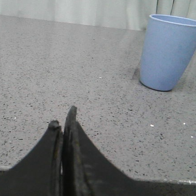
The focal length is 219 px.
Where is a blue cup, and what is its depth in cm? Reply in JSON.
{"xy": [169, 52], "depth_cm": 31.3}
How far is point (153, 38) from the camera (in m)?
0.322
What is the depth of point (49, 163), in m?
0.075
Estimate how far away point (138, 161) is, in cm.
21.0
